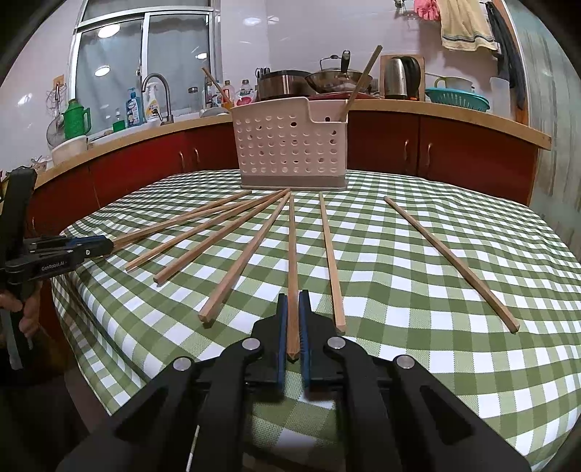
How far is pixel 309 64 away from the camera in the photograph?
1155mm

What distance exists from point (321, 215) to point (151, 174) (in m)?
0.74

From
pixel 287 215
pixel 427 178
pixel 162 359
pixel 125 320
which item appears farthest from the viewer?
pixel 427 178

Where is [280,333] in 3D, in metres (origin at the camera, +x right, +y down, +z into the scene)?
(-0.005, 0.036, 0.086)

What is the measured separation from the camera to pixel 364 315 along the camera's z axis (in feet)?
0.40

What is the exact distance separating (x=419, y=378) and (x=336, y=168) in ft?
1.00

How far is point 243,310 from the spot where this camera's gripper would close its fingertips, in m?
0.03

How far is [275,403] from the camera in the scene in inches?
3.13

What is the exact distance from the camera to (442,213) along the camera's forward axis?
0.792 feet

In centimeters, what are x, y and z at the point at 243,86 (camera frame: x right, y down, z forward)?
(-30.6, -99.6, 111.4)

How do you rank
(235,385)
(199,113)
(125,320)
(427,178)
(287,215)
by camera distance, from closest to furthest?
(235,385)
(125,320)
(287,215)
(427,178)
(199,113)

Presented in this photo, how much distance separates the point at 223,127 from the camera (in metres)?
0.82

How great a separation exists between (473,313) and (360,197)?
0.23 m

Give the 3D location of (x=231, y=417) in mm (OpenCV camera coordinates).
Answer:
(-16, 45, 44)

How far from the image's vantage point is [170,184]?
1.663ft

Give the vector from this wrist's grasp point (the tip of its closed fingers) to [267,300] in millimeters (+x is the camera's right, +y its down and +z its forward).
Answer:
(-17, -1, 12)

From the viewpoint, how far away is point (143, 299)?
0.462 ft

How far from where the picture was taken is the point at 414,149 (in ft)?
1.76

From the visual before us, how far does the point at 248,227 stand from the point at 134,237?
150 mm

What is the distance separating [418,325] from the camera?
109 millimetres

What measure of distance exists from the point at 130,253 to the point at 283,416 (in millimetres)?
236

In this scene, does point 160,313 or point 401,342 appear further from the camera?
point 160,313

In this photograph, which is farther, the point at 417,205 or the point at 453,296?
the point at 417,205

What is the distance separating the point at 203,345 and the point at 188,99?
171.7 centimetres

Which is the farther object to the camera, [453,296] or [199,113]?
[199,113]

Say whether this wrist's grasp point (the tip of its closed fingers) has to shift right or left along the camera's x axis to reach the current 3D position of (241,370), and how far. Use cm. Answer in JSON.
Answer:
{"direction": "left", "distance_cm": 1.8}

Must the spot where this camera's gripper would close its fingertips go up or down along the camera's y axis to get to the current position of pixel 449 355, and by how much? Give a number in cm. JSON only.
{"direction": "down", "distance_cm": 2.2}
